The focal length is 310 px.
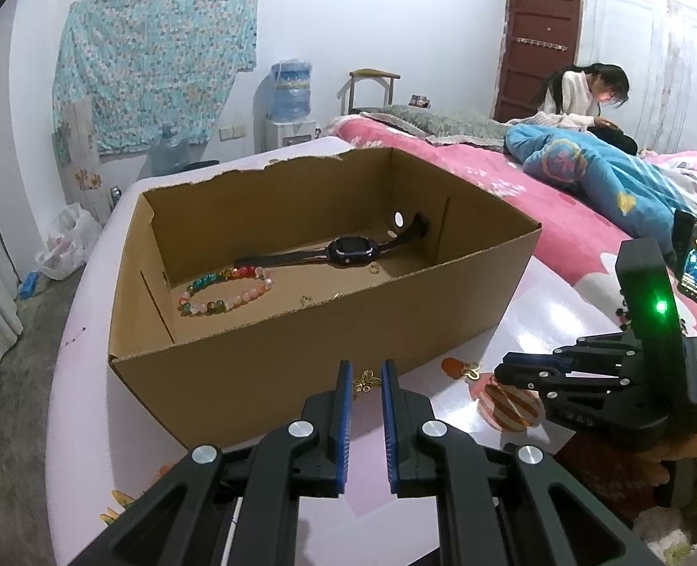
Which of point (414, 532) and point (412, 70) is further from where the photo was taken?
point (412, 70)

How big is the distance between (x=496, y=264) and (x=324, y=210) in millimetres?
222

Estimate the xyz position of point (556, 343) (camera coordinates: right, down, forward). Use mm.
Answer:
(205, 58, 255)

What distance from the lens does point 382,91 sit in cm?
203.3

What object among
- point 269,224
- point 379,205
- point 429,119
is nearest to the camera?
point 269,224

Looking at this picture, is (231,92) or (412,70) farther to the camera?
(412,70)

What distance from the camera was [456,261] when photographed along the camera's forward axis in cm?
16.9

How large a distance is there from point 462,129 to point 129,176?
186.5cm

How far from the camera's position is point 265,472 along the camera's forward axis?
6.0cm

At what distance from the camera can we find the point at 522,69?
2093 millimetres

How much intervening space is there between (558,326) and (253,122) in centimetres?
205.6

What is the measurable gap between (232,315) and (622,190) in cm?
75.2

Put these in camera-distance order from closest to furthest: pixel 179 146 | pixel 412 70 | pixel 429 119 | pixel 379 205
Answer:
pixel 379 205 < pixel 429 119 < pixel 179 146 < pixel 412 70

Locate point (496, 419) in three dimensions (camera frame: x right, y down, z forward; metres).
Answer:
(0.113, 0.104, 0.204)

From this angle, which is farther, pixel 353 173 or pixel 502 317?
pixel 353 173

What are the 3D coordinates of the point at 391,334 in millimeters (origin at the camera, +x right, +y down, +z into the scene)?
(26, 31, 185)

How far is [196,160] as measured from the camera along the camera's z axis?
171.9 centimetres

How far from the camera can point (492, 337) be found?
0.269 meters

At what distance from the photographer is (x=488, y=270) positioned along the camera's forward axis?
19.8cm

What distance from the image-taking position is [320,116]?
1971mm

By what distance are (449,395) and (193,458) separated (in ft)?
0.669

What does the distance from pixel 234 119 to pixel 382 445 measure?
205.8cm

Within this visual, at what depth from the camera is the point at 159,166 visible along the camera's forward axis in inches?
60.24
